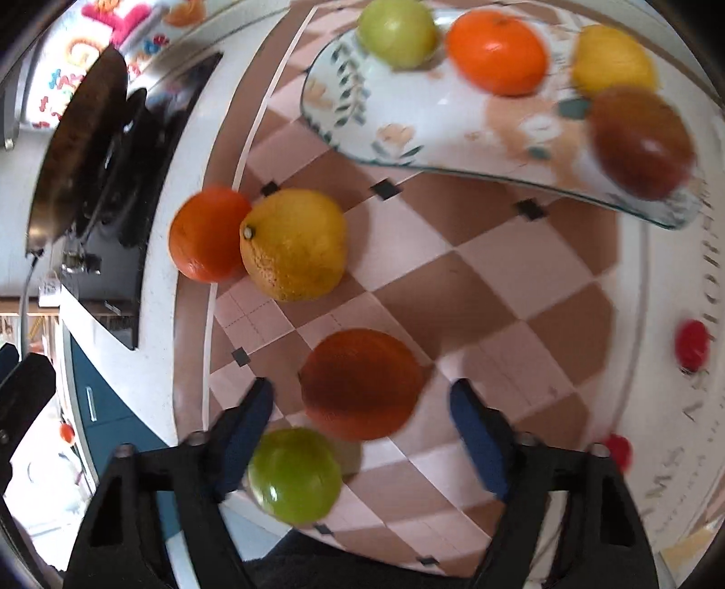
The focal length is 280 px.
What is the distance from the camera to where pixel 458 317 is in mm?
139

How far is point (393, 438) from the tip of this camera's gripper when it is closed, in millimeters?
48

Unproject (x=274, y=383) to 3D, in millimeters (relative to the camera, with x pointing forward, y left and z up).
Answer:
(176, 57, -50)

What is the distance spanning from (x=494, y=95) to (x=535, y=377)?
16.8cm

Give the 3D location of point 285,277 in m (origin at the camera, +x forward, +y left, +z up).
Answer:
(0.120, 0.033, 0.013)

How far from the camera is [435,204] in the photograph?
0.143 meters

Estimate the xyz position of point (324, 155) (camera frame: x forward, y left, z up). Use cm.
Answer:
(16.5, 2.4, 10.1)

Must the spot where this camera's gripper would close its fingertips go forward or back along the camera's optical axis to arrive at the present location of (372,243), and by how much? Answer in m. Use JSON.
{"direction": "forward", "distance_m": 0.025}

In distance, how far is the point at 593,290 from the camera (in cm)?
11.3

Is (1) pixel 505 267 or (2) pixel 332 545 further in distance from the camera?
(2) pixel 332 545

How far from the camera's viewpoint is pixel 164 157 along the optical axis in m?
0.231

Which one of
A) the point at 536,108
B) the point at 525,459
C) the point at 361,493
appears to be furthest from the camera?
the point at 361,493

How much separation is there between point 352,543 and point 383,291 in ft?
0.618

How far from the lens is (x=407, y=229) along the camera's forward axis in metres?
0.148

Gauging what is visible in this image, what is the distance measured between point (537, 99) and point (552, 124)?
0.021 m

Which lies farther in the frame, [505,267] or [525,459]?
[505,267]

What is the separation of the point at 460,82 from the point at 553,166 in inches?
3.17

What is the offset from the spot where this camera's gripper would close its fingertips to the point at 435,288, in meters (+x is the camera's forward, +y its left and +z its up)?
(0.014, -0.038, 0.047)

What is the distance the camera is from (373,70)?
144 millimetres

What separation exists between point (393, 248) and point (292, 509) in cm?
15.3

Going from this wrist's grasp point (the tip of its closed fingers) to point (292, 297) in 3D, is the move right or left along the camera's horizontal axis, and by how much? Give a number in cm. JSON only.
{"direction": "left", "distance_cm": 3.4}

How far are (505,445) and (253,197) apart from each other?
0.207 meters

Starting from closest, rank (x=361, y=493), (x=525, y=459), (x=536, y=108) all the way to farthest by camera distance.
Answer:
1. (x=525, y=459)
2. (x=536, y=108)
3. (x=361, y=493)

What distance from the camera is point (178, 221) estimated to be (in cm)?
14.2

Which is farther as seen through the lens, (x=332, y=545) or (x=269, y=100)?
(x=269, y=100)

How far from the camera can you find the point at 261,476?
122 millimetres

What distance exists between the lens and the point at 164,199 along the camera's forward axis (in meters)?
0.231
